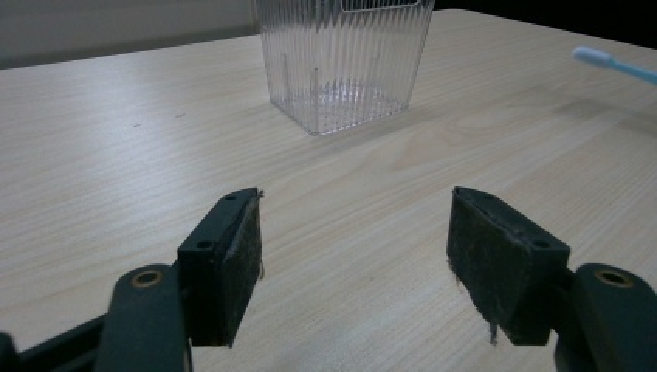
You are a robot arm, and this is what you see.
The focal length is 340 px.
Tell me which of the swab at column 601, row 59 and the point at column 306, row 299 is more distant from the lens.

the swab at column 601, row 59

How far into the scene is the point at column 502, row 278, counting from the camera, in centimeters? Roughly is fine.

approx. 7 cm

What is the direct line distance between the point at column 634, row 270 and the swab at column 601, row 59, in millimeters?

approx. 224 mm

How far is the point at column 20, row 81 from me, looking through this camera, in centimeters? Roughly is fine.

approx. 32 cm

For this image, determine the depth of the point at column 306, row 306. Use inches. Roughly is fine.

approx. 5 in

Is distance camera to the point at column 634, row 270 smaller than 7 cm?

no

